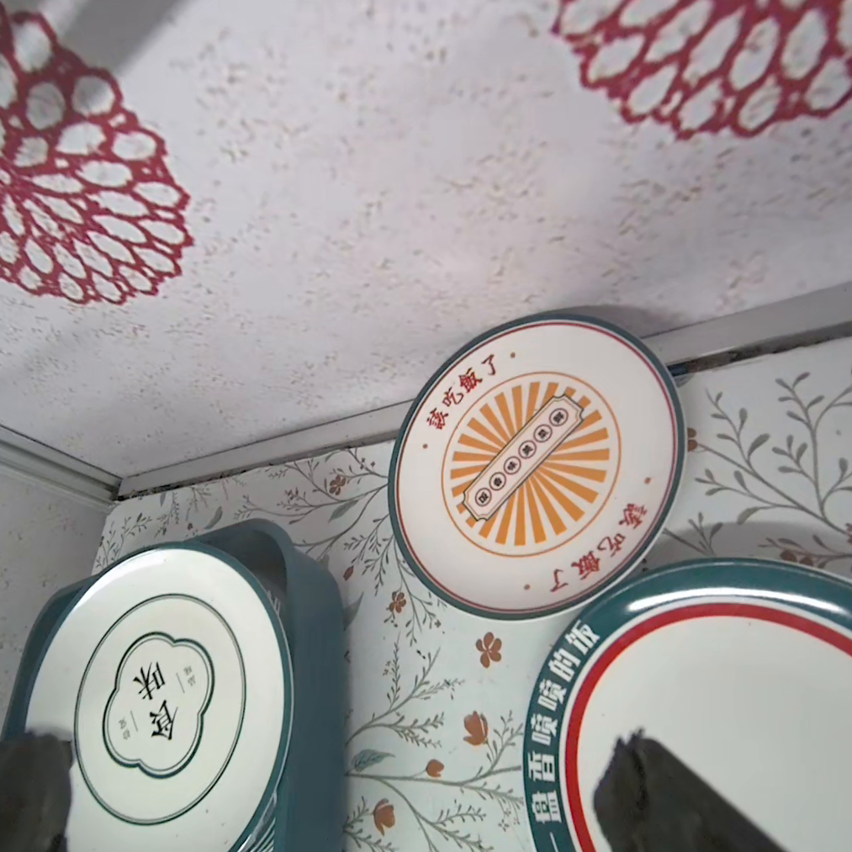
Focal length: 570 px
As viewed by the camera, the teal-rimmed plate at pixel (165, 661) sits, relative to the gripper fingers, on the left.
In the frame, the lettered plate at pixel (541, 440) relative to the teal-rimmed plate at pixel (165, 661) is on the right.
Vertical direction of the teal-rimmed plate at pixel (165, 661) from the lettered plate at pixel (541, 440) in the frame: down
